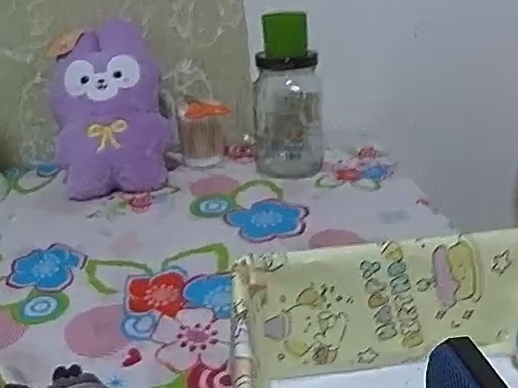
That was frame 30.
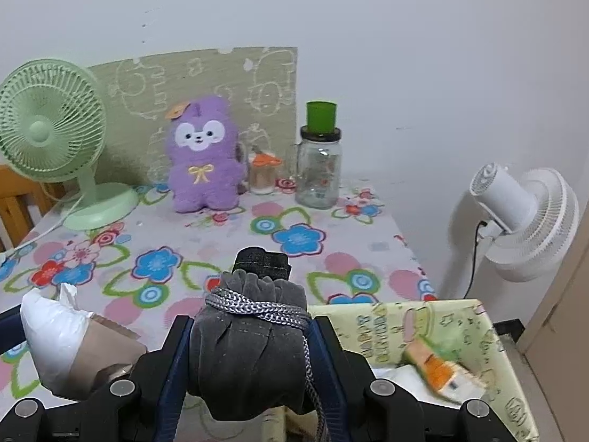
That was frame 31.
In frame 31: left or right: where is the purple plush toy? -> Left.
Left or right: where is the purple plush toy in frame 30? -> Left.
